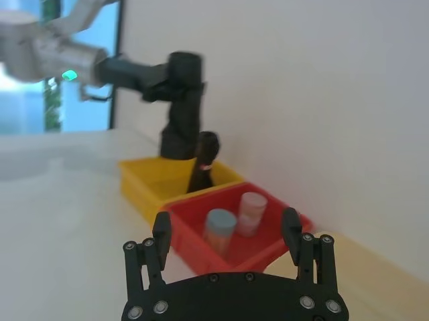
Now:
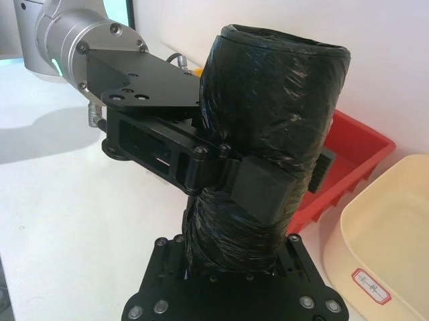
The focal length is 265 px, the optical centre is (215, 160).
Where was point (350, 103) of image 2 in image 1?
[280, 190]
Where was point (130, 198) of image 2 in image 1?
[91, 257]
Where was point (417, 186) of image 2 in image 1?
hidden
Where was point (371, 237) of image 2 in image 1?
hidden
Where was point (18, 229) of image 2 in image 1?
out of view
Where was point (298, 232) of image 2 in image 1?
hidden
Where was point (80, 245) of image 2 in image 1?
[37, 297]
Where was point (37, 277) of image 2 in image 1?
out of view
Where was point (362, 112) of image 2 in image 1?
[289, 197]
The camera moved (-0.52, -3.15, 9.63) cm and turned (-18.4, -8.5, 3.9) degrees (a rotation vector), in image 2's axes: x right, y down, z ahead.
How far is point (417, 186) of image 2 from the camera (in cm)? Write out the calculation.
Same point in image 1: hidden, so can't triangulate
Estimated depth: about 38.8 cm
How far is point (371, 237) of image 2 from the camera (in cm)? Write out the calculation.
Same point in image 1: hidden, so can't triangulate
Estimated depth: about 35.2 cm
